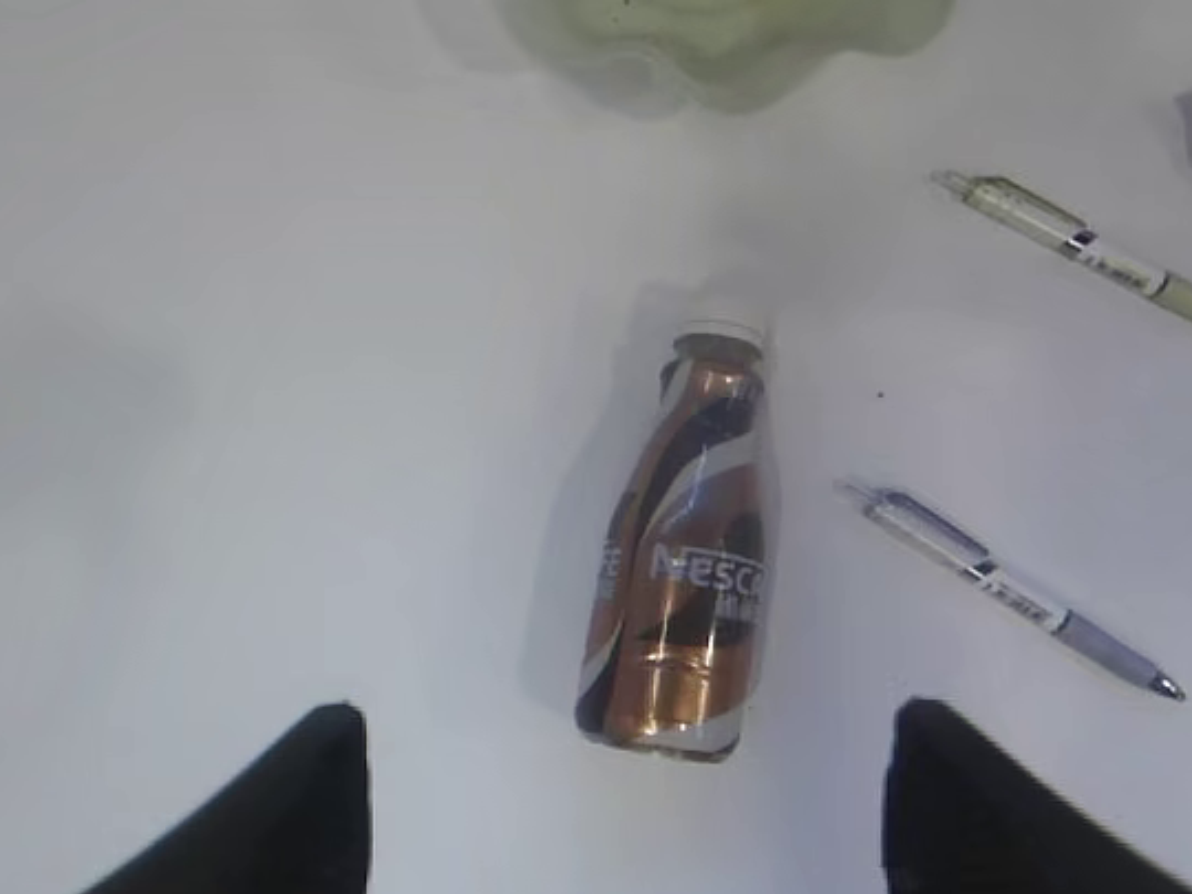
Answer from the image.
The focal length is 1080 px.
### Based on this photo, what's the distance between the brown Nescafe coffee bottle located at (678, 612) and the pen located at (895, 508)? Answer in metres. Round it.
0.11

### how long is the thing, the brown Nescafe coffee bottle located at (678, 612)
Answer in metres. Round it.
0.15

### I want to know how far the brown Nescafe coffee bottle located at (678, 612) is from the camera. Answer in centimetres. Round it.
35

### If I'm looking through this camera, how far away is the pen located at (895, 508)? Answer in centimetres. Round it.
41

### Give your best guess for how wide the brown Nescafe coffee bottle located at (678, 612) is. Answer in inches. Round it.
2

